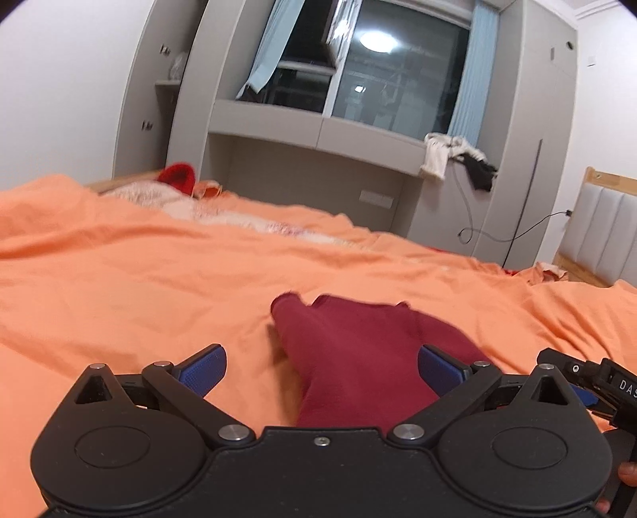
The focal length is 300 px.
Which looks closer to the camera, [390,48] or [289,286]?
[289,286]

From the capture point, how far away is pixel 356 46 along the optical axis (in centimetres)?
204.1

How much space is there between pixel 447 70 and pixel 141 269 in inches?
115.25

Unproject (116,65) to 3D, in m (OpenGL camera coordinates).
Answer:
(-1.255, 1.258, -1.094)

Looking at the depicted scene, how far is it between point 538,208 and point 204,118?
2.30m

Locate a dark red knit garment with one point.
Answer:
(350, 351)

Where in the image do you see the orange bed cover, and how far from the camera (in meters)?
[159, 287], 0.347 meters

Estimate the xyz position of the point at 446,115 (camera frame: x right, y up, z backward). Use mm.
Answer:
(1090, 1467, -2288)

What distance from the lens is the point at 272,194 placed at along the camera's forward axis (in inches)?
88.37

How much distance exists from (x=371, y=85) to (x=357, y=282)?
2409mm

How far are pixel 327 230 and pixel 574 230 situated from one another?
1.31 meters

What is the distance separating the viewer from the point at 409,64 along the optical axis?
2117mm

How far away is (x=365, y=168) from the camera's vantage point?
214.8 cm

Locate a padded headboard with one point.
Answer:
(605, 235)

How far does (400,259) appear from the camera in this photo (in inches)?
25.20

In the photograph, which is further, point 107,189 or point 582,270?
point 582,270

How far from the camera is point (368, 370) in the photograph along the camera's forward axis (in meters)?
0.27

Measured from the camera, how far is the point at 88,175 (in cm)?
129.8

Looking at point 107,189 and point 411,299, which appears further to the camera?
point 107,189

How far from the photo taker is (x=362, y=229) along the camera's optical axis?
120.1cm
